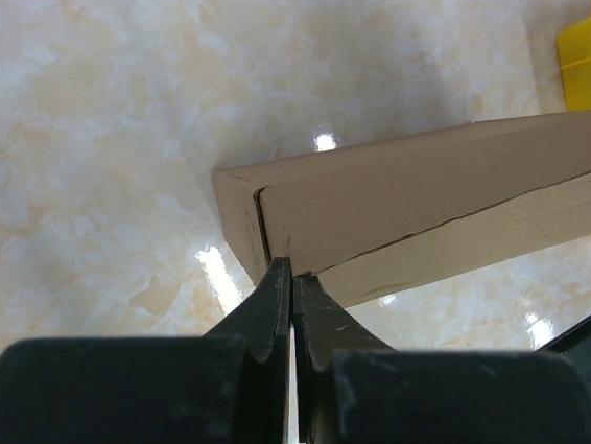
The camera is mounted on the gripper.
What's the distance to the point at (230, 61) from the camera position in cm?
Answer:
The camera is 33.2cm from the point at (230, 61).
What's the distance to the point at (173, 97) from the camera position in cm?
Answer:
The camera is 32.2cm from the point at (173, 97).
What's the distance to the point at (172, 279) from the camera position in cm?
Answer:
The camera is 33.6cm from the point at (172, 279).
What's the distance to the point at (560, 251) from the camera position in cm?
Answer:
The camera is 44.8cm from the point at (560, 251).
